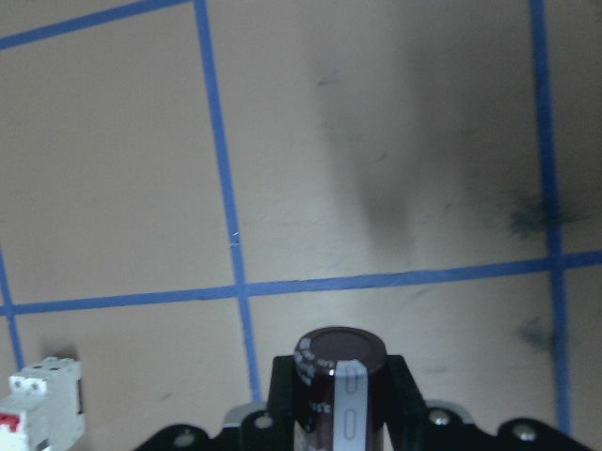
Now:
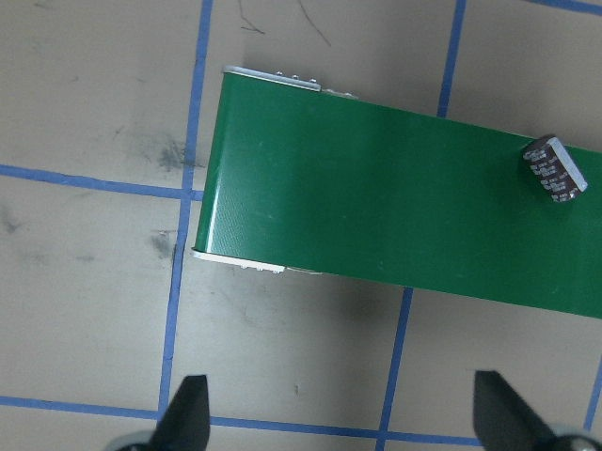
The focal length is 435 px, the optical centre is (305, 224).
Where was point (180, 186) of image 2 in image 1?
[544, 254]
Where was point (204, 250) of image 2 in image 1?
out of view
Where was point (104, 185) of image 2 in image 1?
[444, 276]
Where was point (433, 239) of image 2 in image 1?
out of view
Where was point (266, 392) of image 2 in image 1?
out of view
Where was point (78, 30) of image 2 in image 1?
[374, 96]
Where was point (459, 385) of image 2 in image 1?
out of view
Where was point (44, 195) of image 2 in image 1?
[373, 304]
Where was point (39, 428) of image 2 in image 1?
out of view
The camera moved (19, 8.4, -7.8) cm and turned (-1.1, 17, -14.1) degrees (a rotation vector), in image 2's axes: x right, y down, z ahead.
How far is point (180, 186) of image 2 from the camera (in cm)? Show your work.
Same point in image 1: (544, 254)
Lens distortion: small
With the camera's turn undone = (544, 254) rotated by (1.1, -17, 14.1) degrees = (385, 280)
Disparity in x = 385 - 180 = 205 px
Pixels from centre = 385 - 305 = 80 px
Depth = (focal length * move right - pixels from centre * move ahead) / disparity = (435 * 19 - 80 * (-7.8)) / 205 = (8265 - (-624)) / 205 = 8889 / 205 = 43.4 cm
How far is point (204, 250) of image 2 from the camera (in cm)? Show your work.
Same point in image 1: out of view, so can't triangulate
Depth by eye ≈ 36.9 cm
